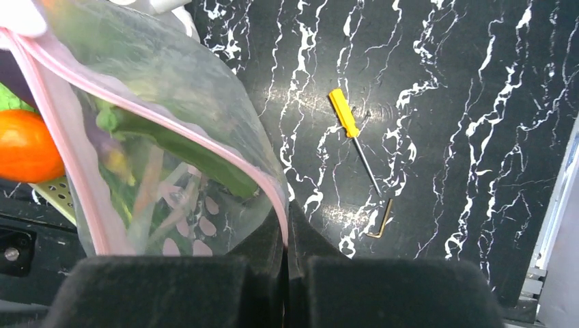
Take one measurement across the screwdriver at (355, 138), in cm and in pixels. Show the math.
Physical span ≈ 16.3 cm
Endpoints: (334, 90), (381, 195)
Apparent span = sqrt((381 - 334)^2 + (195 - 90)^2) = 115 px
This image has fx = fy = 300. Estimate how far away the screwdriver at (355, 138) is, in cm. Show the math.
Depth = focal length * physical span / apparent span = 300 * 16.3 / 115 = 42.5 cm
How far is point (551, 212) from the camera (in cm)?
42.9
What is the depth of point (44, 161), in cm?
30.3
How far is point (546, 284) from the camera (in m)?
0.453
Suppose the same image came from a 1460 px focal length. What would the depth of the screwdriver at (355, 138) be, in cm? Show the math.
Depth = focal length * physical span / apparent span = 1460 * 16.3 / 115 = 206.9 cm
